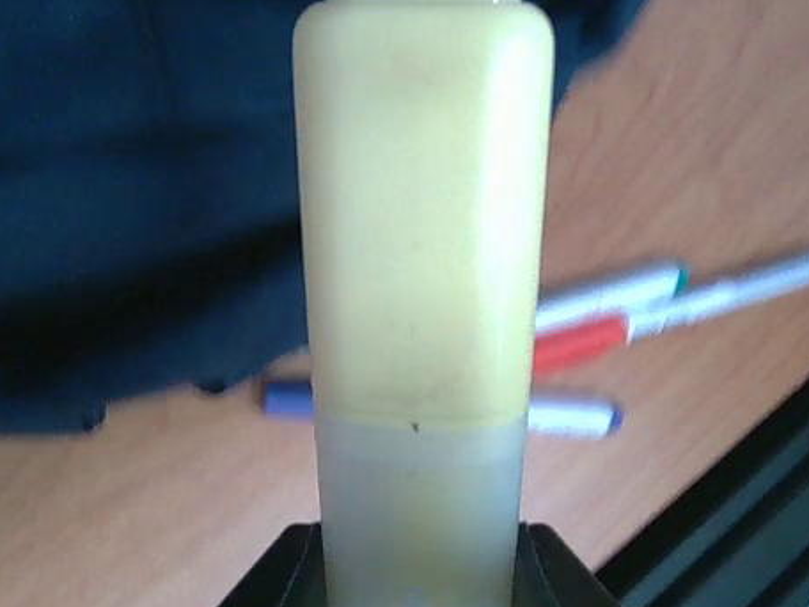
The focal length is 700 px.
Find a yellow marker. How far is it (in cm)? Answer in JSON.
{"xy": [424, 80], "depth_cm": 6.6}
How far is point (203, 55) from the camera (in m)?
0.107
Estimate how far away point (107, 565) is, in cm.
20.1
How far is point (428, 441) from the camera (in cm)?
7.7
